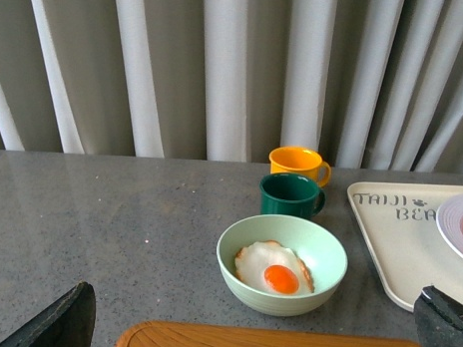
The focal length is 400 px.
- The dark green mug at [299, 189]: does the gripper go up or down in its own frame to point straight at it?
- It's down.
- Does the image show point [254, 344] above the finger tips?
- No.
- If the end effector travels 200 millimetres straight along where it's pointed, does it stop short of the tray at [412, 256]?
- yes
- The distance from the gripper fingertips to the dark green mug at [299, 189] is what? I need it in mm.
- Close to 437 millimetres.
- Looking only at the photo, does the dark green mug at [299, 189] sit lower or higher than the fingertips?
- In the photo, the dark green mug at [299, 189] appears higher than the fingertips.
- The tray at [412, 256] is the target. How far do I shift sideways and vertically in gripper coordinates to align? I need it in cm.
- Move the gripper 23.3 centimetres to the right and 22.0 centimetres down.
